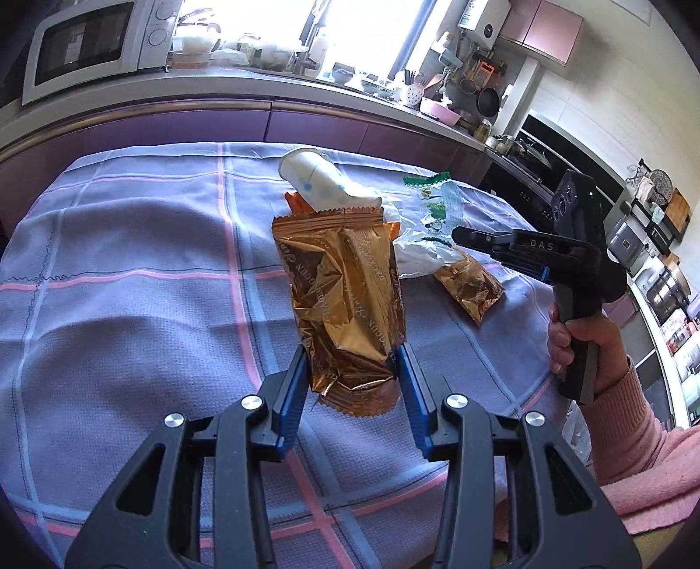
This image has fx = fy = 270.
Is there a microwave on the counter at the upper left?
Yes
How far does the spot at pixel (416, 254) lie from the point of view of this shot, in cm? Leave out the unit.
21.9
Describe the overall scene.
A gripper with blue-tipped jaws is at a table in a kitchen, with a shiny packet between its jaws and other packaging and a white cup behind it. On the right, a person in a pink sleeve holds another dark handheld device. Counters, a bright window and assorted kitchenware fill the background.
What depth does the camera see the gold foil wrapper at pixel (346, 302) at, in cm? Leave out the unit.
11.4
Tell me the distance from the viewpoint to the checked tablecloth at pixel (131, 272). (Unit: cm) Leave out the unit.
13.4
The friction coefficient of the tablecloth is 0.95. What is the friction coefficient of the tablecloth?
0.95
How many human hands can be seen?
One
